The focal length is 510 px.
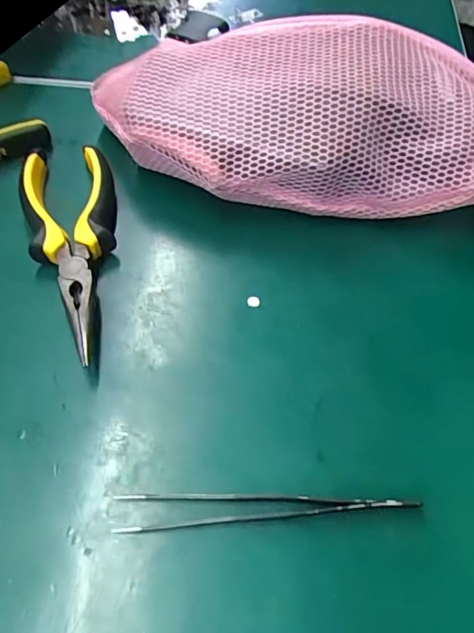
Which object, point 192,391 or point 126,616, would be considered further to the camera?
point 192,391

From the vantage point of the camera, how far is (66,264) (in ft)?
0.90

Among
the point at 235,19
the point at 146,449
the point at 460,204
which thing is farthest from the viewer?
the point at 235,19

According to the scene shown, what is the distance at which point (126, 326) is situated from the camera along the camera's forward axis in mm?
274

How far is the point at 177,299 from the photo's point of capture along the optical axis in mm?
286

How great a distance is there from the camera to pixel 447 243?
30.7 centimetres

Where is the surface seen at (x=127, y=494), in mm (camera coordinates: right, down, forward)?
(-49, 80, 229)

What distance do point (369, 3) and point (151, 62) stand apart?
53.8cm

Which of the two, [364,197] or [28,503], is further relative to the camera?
[364,197]

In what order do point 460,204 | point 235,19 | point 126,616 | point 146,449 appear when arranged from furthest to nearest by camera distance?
1. point 235,19
2. point 460,204
3. point 146,449
4. point 126,616

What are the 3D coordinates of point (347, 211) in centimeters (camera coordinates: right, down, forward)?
(6.7, -6.4, 30.8)

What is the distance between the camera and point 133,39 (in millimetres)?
409

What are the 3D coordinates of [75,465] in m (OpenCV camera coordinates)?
(-0.075, 0.069, 0.236)

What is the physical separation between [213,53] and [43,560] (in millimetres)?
282

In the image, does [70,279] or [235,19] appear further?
[235,19]

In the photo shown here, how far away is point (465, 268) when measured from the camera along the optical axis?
30.6 cm

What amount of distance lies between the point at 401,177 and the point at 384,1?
56.8 centimetres

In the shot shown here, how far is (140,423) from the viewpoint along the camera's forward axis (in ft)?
0.81

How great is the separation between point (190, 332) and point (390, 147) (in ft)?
0.50

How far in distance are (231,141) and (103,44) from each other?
19.4 cm

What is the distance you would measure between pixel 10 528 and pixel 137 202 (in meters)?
0.20

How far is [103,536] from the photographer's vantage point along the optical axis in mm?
220

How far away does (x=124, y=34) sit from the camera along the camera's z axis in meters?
0.41
